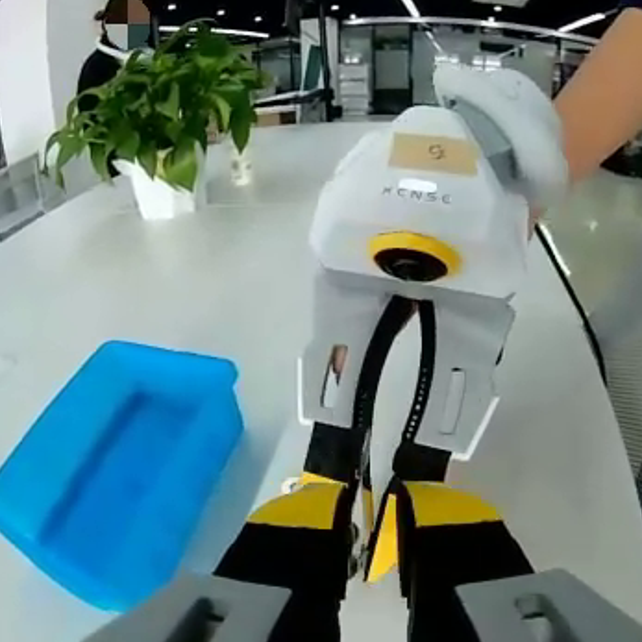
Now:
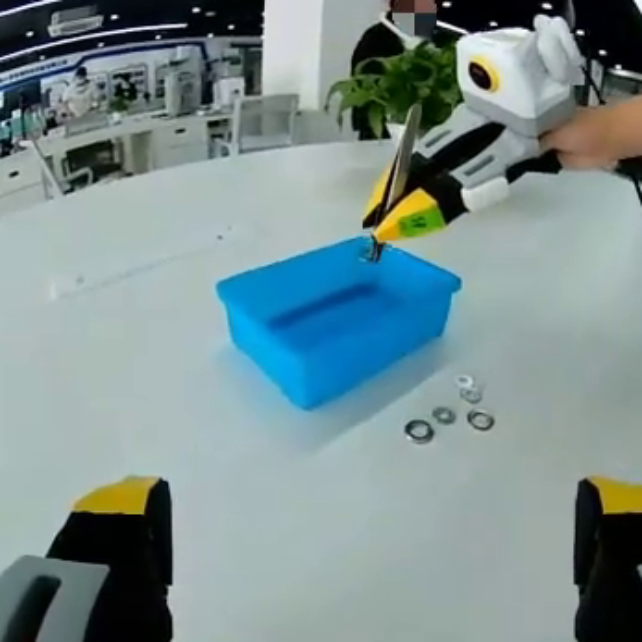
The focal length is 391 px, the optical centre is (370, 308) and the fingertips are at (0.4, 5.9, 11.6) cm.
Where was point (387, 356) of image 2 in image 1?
[194, 504]
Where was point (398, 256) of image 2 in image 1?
[160, 356]
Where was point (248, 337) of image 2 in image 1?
[36, 553]
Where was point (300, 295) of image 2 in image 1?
[72, 454]
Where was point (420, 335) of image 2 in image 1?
[220, 455]
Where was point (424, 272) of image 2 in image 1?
[194, 368]
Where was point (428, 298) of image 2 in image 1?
[209, 401]
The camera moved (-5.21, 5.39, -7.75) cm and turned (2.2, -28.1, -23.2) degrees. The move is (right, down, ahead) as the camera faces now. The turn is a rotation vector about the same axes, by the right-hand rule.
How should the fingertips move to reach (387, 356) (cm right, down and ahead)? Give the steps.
In image 1: (194, 504)
Lens distortion: too large to triangulate
Estimated depth ≈ 29.2 cm
Right of the camera = (x - centre x) · depth / focal length = (387 - 370) · 29.2 / 391 = 1.3 cm
Down from the camera = (y - centre y) · depth / focal length = (356 - 308) · 29.2 / 391 = 3.6 cm
Offset = (right, down, depth) - fingertips = (1.3, 3.6, 29.2) - (0.4, 5.9, 11.6) = (0.9, -2.3, 17.6) cm
Between the fingers? no
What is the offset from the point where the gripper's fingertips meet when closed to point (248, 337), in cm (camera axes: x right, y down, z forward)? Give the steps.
In image 1: (36, 553)
Lens distortion: too large to triangulate
Estimated depth ≈ 27.0 cm
Right of the camera ≈ -8.7 cm
Down from the camera ≈ 2.1 cm
Offset = (right, down, depth) - fingertips = (-8.7, 2.1, 27.0) - (0.4, 5.9, 11.6) = (-9.1, -3.8, 15.4) cm
Between the fingers? no
